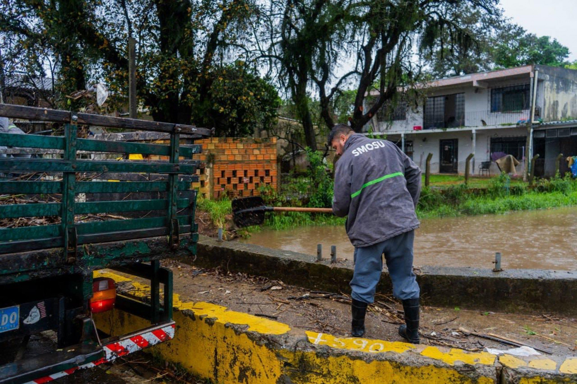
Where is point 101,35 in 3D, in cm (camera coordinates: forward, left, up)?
(1089, 450, 376)

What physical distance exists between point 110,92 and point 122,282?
7.82 meters

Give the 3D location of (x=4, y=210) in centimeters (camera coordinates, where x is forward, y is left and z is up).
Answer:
(216, 136, -9)

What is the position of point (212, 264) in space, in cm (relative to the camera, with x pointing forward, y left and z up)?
(506, 85, -81)

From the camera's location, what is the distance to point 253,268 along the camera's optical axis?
4.65 metres

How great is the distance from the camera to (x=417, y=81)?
46.4 feet

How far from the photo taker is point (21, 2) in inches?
456

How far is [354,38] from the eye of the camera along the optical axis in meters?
12.6

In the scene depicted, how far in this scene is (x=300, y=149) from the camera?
57.7 ft

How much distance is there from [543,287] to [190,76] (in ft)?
30.8

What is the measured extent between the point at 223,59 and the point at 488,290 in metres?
9.59

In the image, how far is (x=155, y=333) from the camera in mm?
2977

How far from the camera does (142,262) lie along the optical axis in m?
3.18

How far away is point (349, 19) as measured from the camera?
1188 cm

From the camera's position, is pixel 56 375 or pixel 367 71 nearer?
pixel 56 375

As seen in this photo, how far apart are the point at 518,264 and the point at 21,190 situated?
5958 mm

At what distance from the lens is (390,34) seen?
1280 centimetres

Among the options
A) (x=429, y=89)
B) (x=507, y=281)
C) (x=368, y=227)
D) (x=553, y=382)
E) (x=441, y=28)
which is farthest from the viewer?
(x=429, y=89)

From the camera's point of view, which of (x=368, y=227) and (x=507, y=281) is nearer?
(x=368, y=227)

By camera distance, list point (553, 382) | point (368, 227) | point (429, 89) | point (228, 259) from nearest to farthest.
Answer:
point (553, 382), point (368, 227), point (228, 259), point (429, 89)

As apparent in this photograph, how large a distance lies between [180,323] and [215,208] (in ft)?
16.0

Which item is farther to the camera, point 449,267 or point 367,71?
point 367,71

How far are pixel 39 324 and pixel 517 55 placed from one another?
3441cm
